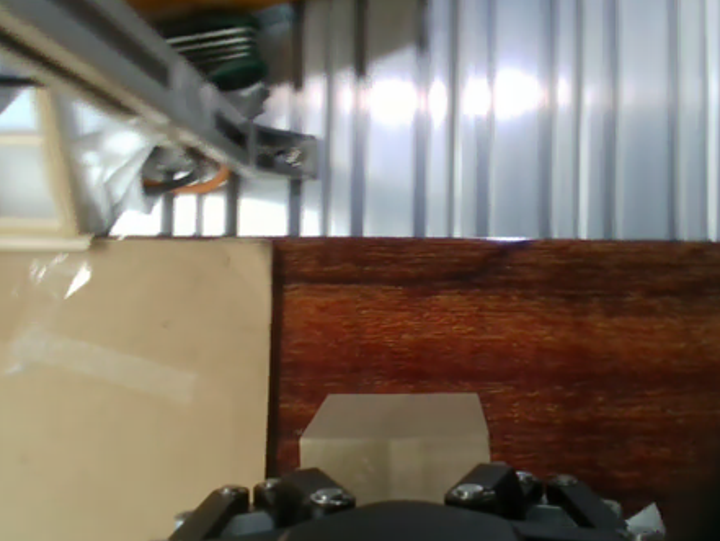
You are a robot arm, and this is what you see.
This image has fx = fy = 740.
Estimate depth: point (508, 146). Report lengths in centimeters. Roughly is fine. 46 centimeters
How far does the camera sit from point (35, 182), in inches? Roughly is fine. 18 inches
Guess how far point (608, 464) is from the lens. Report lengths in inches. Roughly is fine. 17 inches
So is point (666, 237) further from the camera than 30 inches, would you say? no
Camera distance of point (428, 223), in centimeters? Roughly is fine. 46 centimeters
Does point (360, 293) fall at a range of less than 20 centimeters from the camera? no
